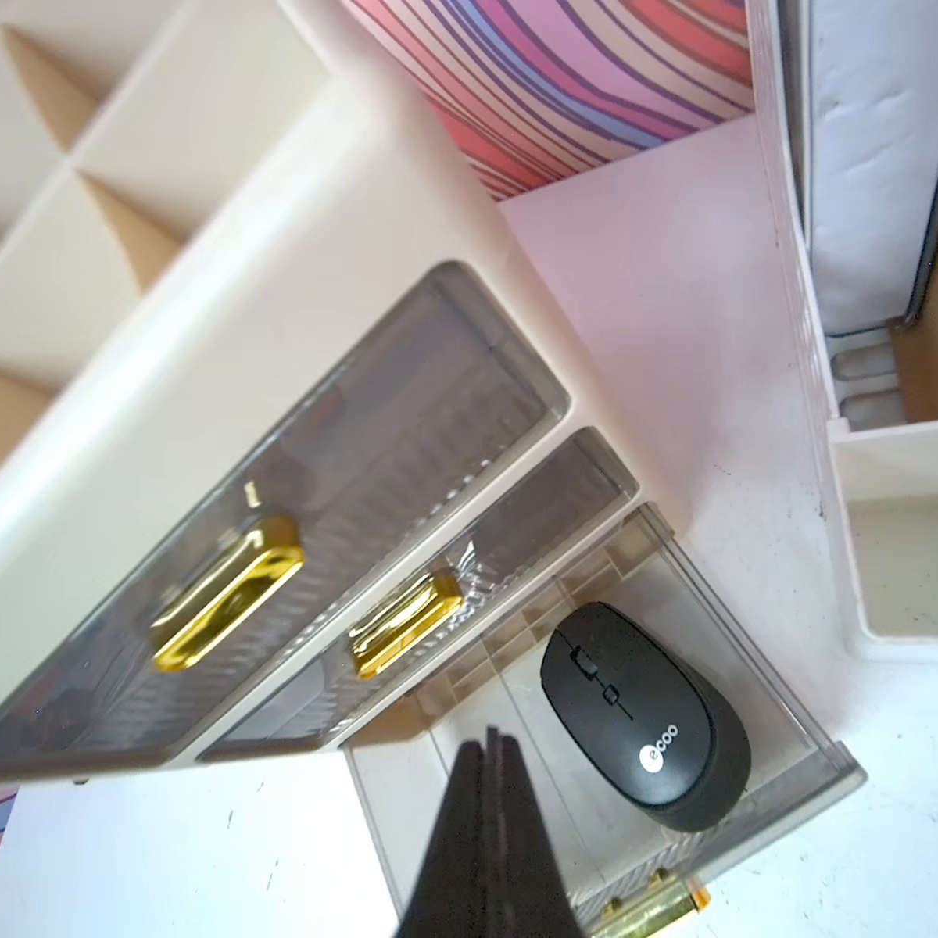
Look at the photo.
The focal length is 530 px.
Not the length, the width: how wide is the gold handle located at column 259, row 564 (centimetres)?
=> around 1.5 cm
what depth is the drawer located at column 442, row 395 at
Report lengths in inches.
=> around 5.1 in
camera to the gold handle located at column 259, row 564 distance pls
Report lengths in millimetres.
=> around 133 mm
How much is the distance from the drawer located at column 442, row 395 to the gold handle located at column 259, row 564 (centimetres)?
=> around 6.1 cm
